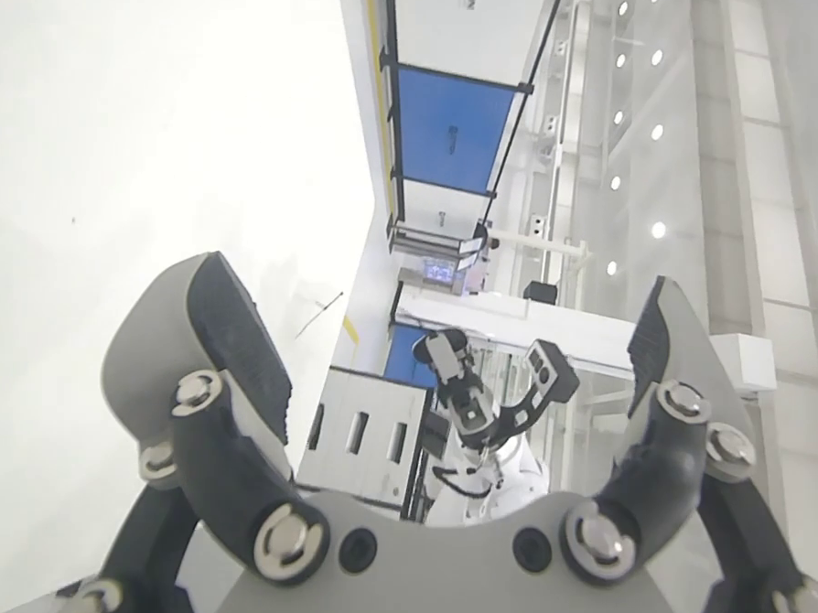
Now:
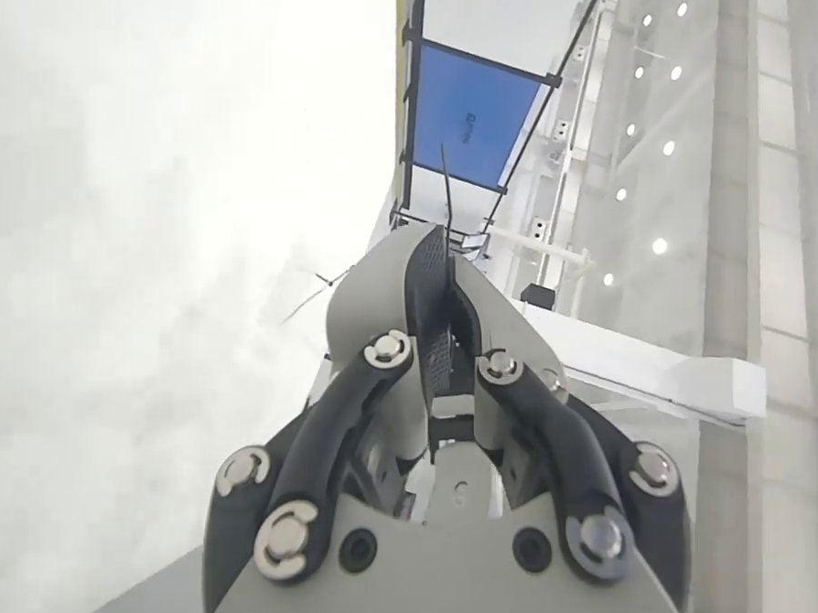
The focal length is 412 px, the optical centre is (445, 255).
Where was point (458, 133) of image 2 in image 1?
[443, 145]
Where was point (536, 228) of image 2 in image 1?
[535, 224]
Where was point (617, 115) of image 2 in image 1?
[603, 105]
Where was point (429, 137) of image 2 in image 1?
[415, 152]
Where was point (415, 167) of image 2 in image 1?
[406, 181]
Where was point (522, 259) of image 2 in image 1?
[525, 257]
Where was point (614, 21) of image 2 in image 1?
[591, 12]
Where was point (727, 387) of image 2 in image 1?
[736, 363]
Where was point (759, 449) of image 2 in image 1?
[773, 419]
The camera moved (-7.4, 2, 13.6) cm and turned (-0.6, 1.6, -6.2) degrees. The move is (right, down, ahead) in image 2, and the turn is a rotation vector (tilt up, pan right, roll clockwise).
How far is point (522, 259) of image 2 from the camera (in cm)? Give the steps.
Match in image 1: (525, 257)
Lens distortion: small
With the camera's turn undone = (525, 257) rotated by (0.6, -1.6, 6.2) degrees = (513, 261)
Disparity in x = 513 - 522 = -9 px, too small to triangulate
Depth by eye ≈ 492.2 cm
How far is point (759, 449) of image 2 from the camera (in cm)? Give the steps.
Match in image 1: (773, 419)
Lens distortion: small
With the camera's turn undone = (773, 419) rotated by (0.6, -1.6, 6.2) degrees = (735, 444)
Disparity in x = 735 - 759 = -24 px
Pixels from centre = 735 - 445 = 290 px
Depth = (focal length · move right - pixels from centre · move ahead) / disparity = (412 · (-7.4) - 290 · 13.6) / (-24) = (-3048.8 - 3944) / (-24) = -6992.8 / (-24) = 291.4 cm
